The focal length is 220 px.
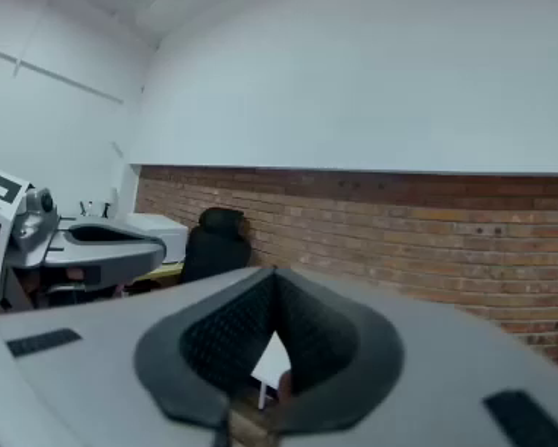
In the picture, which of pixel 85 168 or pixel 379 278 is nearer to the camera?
pixel 379 278

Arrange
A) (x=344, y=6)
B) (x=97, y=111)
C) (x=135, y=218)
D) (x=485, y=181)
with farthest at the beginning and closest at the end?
(x=97, y=111), (x=135, y=218), (x=344, y=6), (x=485, y=181)

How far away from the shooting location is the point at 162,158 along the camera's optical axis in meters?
1.643

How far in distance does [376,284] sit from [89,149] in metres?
2.614

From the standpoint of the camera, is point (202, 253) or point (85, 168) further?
point (85, 168)

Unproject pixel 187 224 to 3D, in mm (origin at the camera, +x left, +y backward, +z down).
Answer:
(699, -1673, 25)

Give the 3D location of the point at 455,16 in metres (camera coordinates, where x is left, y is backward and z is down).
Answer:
(-0.805, -0.529, -0.861)

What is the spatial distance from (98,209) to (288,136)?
209.6cm

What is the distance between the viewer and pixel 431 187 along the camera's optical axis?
0.816 metres

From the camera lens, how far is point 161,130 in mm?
1686

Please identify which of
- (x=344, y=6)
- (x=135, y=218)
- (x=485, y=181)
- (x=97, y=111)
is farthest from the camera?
(x=97, y=111)

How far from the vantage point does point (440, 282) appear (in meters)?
0.819

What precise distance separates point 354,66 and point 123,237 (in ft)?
3.535

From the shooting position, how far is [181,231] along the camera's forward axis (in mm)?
1410

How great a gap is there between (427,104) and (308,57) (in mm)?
654

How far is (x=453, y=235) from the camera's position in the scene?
2.571ft

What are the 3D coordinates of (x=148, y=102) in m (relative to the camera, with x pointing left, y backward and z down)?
(1.401, -1.893, -1.176)

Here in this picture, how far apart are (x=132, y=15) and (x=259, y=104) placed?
211.0 centimetres

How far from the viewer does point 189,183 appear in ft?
5.490

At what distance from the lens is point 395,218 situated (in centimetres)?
91.1

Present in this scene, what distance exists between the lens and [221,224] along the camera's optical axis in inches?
50.86

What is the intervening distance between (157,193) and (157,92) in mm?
1012

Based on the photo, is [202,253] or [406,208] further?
[202,253]
